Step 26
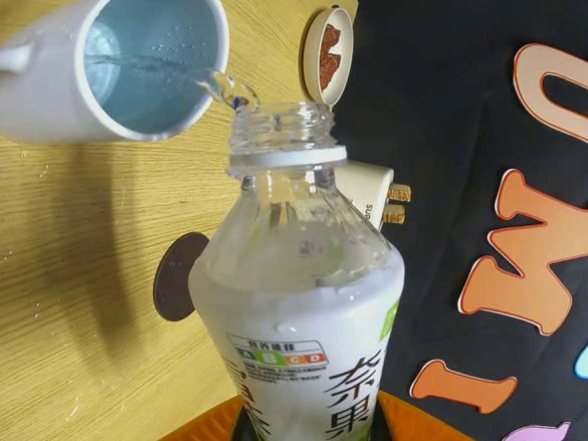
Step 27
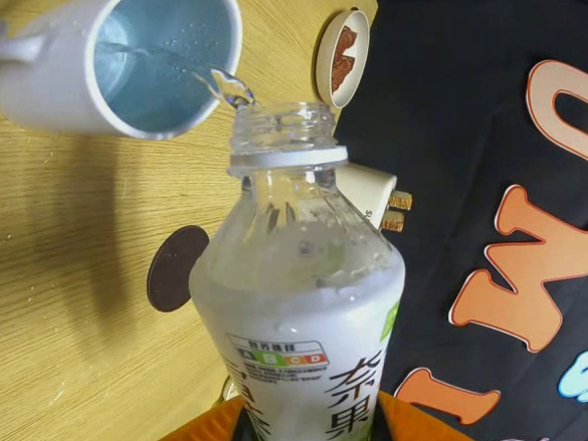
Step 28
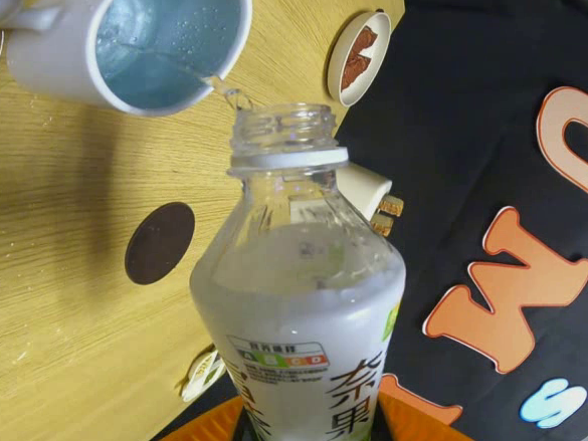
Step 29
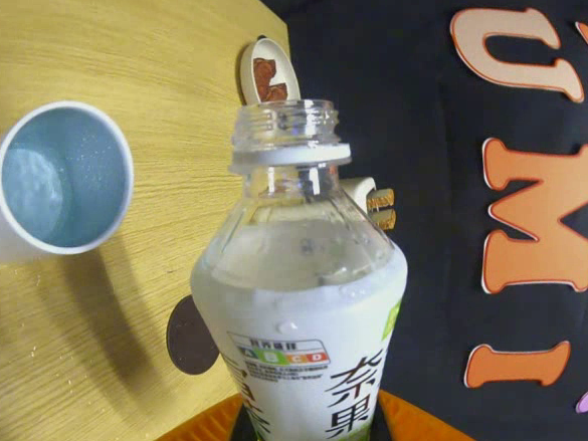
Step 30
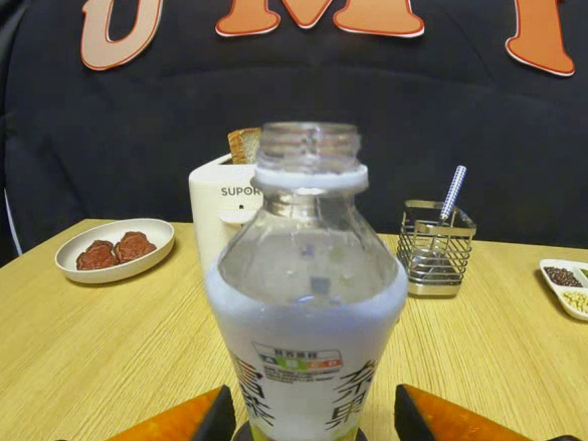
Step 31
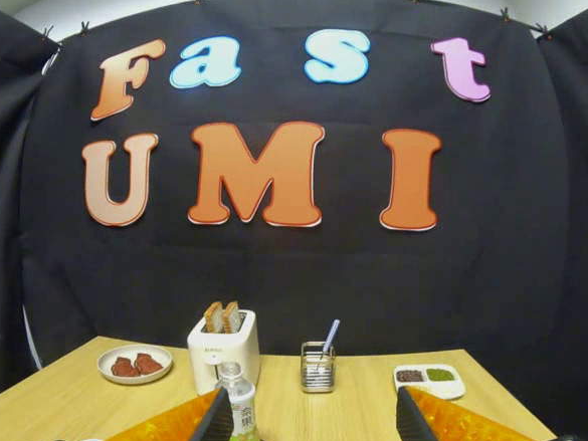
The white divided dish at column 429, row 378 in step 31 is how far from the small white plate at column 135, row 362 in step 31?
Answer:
~69.3 centimetres
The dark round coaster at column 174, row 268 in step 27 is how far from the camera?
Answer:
~36.9 centimetres
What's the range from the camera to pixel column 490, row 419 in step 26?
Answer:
~60.6 centimetres
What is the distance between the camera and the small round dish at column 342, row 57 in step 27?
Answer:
~53.7 centimetres
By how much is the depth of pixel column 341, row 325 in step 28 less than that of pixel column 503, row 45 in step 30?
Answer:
31.7 centimetres
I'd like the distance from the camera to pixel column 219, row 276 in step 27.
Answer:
~8.2 centimetres
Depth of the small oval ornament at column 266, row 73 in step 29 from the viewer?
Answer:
~55.6 centimetres
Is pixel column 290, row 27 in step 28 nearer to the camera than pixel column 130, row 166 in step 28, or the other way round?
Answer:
pixel column 130, row 166 in step 28
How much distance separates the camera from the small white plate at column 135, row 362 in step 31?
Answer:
~66.8 centimetres
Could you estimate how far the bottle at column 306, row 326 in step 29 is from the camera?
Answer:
~6.9 centimetres
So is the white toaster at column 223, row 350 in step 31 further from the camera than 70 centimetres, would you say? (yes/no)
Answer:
no
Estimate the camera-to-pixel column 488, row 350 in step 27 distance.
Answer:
~60.1 centimetres
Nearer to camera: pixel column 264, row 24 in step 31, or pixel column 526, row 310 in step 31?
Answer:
pixel column 526, row 310 in step 31
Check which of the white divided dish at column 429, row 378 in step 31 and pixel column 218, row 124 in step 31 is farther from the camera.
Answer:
pixel column 218, row 124 in step 31
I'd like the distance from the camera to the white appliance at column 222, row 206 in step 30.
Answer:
~29.0 centimetres
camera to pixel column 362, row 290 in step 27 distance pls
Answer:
~7.5 centimetres
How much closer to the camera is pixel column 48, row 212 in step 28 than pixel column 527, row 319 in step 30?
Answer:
6.9 centimetres
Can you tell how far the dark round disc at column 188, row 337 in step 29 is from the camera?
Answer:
~35.8 centimetres
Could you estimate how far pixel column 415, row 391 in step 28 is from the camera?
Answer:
~65.1 centimetres
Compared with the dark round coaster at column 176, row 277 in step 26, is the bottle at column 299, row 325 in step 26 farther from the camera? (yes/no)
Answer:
no
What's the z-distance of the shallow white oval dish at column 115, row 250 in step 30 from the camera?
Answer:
~45.3 centimetres
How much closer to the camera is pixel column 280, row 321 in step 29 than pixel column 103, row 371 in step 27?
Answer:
21.0 centimetres
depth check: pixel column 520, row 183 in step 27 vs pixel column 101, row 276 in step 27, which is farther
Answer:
pixel column 520, row 183 in step 27
